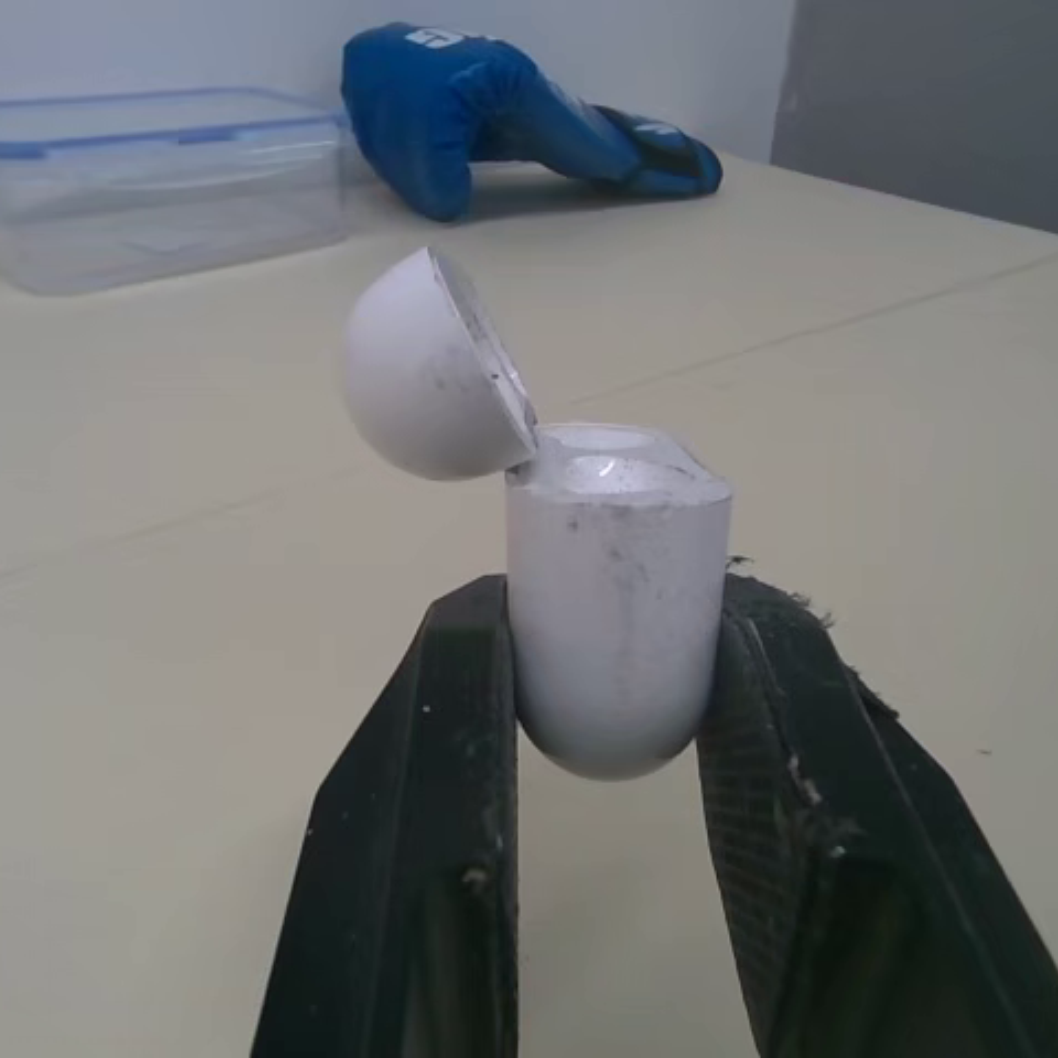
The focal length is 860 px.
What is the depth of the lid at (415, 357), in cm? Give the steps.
True size ≈ 1.9 cm
Edges: (376, 282), (475, 474)
Apparent size = √((475 − 376)² + (474 − 282)²) = 216 px
Distance from the camera = focal length × true size ÷ apparent size = 860 × 1.9 ÷ 216 = 7.6 cm
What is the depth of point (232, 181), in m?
0.470
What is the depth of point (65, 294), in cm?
42.3
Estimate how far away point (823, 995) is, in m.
0.065
